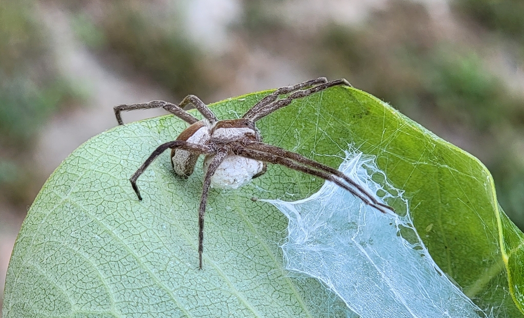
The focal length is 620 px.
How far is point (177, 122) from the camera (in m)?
0.093
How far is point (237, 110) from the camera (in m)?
0.090
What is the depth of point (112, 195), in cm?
7.8
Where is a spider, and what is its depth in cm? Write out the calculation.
Pixel: (239, 146)
Opposite edges: (117, 121), (392, 209)
Apparent size = sqrt((392 - 117)**2 + (209 - 121)**2) = 289 px
Physical size ~ 4.2 cm
Depth = focal length * physical size / apparent size = 620 * 4.2 / 289 = 9.0 cm
